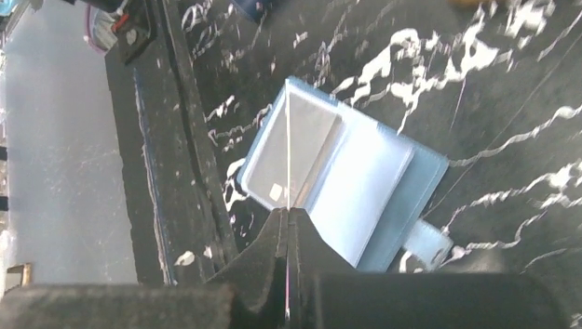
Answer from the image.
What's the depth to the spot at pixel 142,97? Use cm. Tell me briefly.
Looking through the camera, the spot at pixel 142,97 is about 49.9 cm away.
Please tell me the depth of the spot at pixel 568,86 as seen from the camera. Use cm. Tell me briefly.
The spot at pixel 568,86 sits 21.7 cm from the camera.
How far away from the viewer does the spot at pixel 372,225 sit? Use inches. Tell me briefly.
The range from the camera to the spot at pixel 372,225 is 10.1 in.
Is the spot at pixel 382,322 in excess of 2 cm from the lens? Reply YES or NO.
YES
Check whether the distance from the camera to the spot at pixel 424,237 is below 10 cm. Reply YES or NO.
NO
